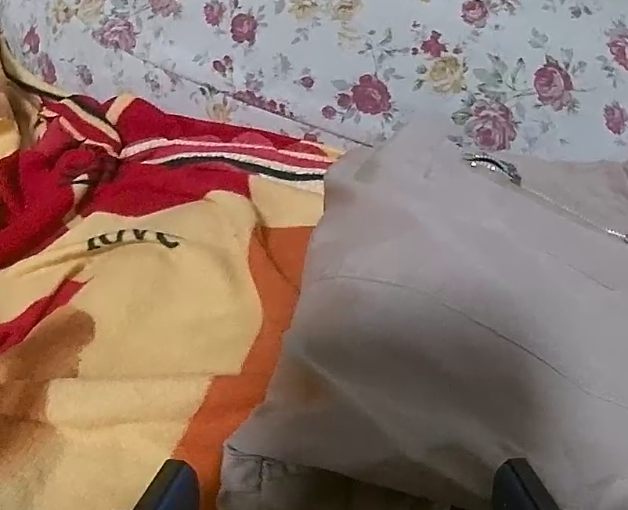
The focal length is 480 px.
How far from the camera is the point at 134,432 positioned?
0.488ft

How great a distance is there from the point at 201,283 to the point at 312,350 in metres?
0.078

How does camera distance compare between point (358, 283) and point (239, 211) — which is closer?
point (358, 283)

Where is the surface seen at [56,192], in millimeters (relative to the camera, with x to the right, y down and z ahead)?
(-163, -46, 276)

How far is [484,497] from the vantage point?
107 millimetres

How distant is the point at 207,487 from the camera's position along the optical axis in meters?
0.135

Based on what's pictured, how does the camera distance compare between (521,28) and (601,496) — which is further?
(521,28)

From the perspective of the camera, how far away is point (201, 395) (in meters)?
0.156

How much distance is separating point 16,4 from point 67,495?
404 mm

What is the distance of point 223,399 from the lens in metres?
0.155

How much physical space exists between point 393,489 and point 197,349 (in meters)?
0.093

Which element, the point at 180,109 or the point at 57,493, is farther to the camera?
the point at 180,109

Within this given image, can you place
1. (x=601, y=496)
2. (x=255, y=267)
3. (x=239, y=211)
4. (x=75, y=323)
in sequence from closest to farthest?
(x=601, y=496) → (x=75, y=323) → (x=255, y=267) → (x=239, y=211)

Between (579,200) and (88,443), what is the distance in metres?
0.259

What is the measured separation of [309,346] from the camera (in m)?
0.144

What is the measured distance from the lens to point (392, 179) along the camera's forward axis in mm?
208

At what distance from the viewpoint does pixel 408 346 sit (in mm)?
138

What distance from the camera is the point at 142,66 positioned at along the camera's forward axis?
1.034 feet

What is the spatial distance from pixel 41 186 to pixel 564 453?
319 millimetres

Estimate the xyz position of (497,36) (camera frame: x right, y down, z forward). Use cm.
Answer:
(10.6, -13.7, 25.7)

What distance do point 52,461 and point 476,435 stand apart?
0.138 m

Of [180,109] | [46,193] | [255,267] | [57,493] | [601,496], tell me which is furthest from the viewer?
[180,109]

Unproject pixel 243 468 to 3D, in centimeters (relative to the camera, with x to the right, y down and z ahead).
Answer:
(-2.0, 5.8, 12.3)
